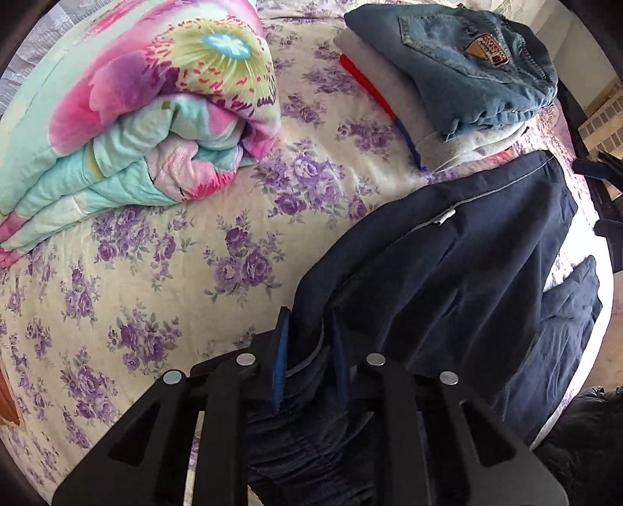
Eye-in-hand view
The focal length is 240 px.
Question: How much further from the lens than the flowered bed seen at (155, 280) is pixel (380, 136) in centimetres? A rough figure will do.
Answer: 6 cm

Question: Measure how much further back pixel (446, 346) is relative to pixel (304, 391). (Unit: centimetres) A rough figure will do.
Answer: 3 cm

Question: What's the z-distance of pixel (318, 394) from the camera in centimetres? A rough figure will do.
Answer: 14 cm

